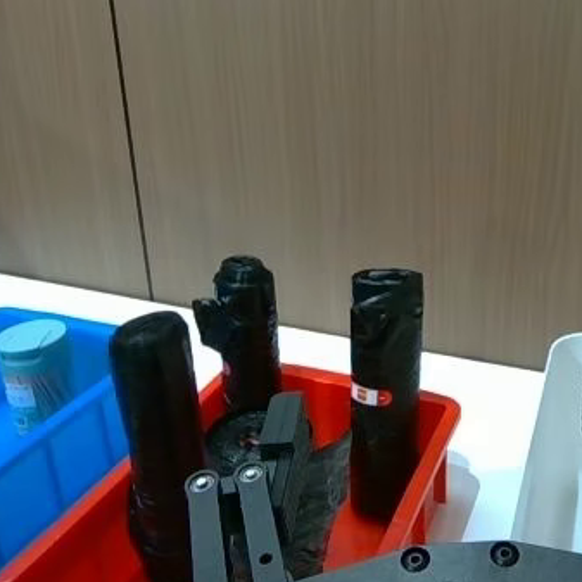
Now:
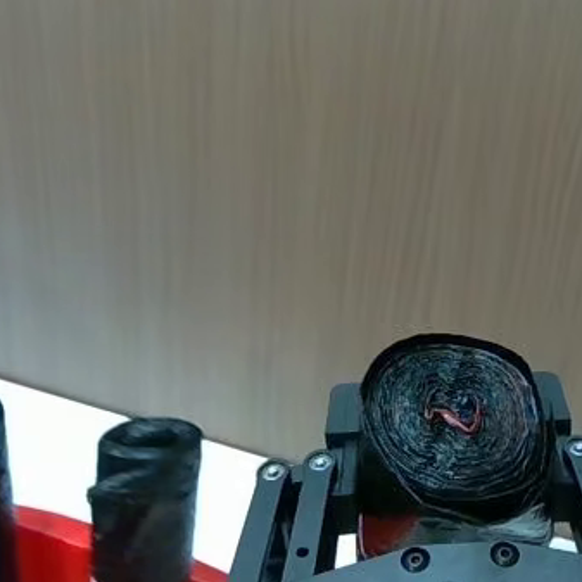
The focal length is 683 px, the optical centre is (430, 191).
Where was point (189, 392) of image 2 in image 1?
hidden
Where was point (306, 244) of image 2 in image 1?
[460, 163]
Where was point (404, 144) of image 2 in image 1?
[539, 69]
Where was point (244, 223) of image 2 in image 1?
[407, 153]
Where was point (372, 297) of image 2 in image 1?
[517, 202]
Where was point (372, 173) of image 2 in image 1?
[513, 97]
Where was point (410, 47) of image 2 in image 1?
out of view
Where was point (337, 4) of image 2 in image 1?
out of view
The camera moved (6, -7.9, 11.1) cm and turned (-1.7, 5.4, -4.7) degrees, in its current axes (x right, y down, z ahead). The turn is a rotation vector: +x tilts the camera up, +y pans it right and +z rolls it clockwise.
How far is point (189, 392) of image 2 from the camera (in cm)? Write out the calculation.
In image 1: hidden, so can't triangulate
Depth by eye: about 55.0 cm
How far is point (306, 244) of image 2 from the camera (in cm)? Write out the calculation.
In image 1: (460, 163)
Lens distortion: small
Corrected for the turn = (460, 163) rotated by (1.7, -5.4, 4.7) degrees = (399, 143)
Shift in y = 143 - 244 = -101 px
Pixels from centre = 143 - 191 = -48 px
Depth = (focal length * move down - pixels from centre * move ahead) / shift = (683 * (-7.9) - (-48) * 11.1) / (-101) = (-5395.7 - (-532.8)) / (-101) = -4862.9 / (-101) = 48.1 cm
